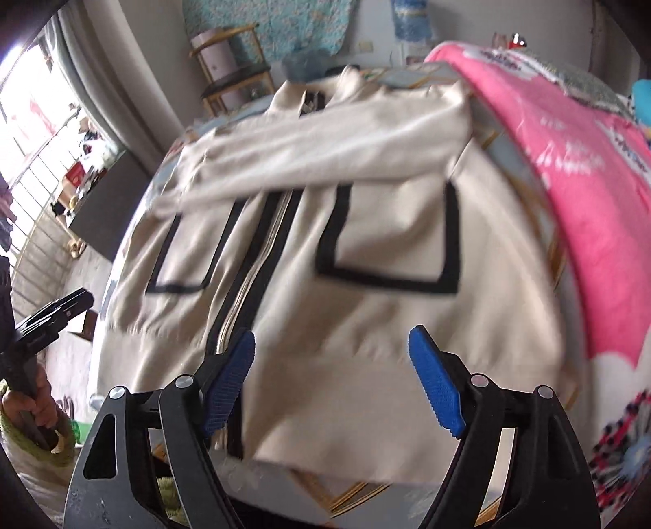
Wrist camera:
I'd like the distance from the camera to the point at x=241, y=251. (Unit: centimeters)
21.4 centimeters
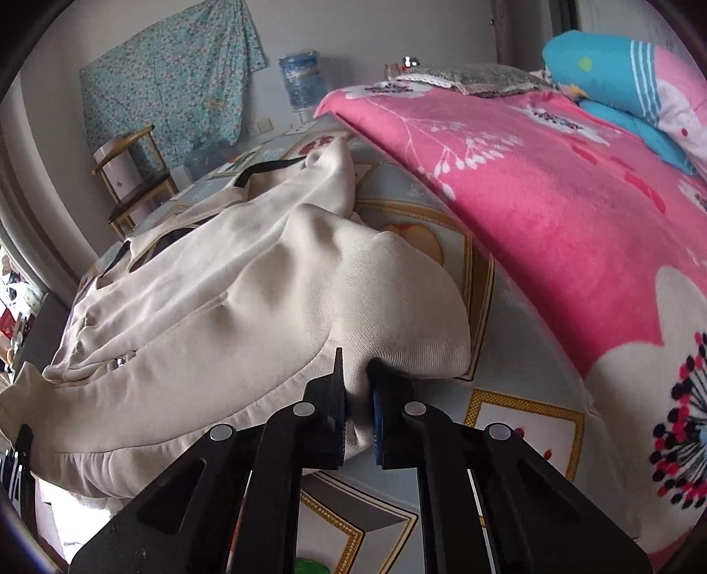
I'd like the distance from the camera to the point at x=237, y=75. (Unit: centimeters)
118.0 centimeters
